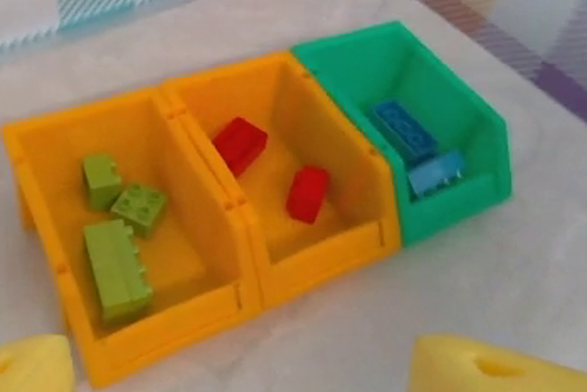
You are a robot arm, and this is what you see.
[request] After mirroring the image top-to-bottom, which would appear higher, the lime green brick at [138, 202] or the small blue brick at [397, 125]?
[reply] the lime green brick
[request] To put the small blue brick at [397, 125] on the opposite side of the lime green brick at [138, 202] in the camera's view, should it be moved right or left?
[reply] left
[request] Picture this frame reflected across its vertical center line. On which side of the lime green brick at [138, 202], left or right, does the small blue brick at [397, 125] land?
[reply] left
